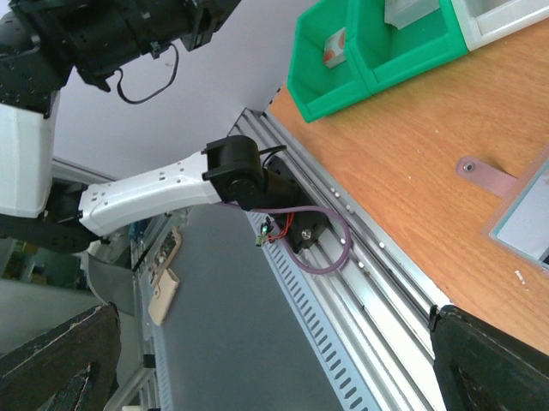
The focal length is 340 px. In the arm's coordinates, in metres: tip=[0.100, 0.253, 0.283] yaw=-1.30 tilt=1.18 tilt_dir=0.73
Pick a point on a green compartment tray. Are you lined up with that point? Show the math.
Green compartment tray: pixel (369, 49)
Going straight down, the gripper lands at: (538, 369)
Gap right in the picture ~ -0.049 m
Gap up in the picture ~ 0.383 m
Picture right, in the arm's axes = (cos(yaw), sin(yaw)) = (cos(-1.30), sin(-1.30)) = (0.267, -0.964)
Picture up, in the arm's axes = (-sin(yaw), cos(yaw)) = (0.964, 0.267)
Move = gap right * picture right + gap up * picture up = -0.049 * (0.267, -0.964) + 0.383 * (0.964, 0.267) = (0.356, 0.149) m
Target = tip + move = (0.100, 0.253) + (0.356, 0.149) = (0.456, 0.402) m
Distance to move = sqrt(0.356**2 + 0.149**2) = 0.386 m
Lined up (within 0.02 m)? 0.386 >= 0.02, so no
